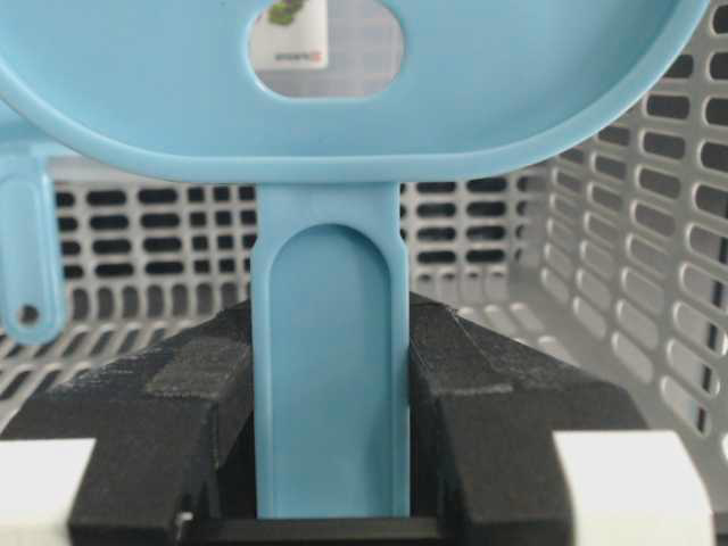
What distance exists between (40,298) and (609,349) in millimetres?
256

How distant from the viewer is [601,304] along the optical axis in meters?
0.35

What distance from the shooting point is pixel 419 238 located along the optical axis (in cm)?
42.3

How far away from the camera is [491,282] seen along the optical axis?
0.42 meters

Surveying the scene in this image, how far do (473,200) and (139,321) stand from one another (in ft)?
0.66

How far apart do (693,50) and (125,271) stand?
0.31 metres

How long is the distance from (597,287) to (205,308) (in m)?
0.22

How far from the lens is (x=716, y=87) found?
250mm

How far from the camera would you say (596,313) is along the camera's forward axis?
0.35m

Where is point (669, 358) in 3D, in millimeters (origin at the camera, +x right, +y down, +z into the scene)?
(127, 36, 288)

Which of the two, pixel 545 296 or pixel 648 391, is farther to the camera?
pixel 545 296

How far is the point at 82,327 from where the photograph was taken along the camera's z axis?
0.41 m

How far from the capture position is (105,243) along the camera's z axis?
415mm

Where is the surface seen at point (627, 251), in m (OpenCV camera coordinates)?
(0.124, -0.007, 0.325)

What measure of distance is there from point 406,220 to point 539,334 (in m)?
0.10

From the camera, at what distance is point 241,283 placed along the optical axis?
0.42 meters

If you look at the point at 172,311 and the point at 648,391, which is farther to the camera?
the point at 172,311

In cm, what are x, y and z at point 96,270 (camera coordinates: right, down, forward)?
(-14.8, 0.1, 42.0)

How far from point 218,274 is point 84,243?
0.251 ft

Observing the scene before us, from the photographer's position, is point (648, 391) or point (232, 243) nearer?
point (648, 391)

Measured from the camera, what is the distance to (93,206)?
0.41 m
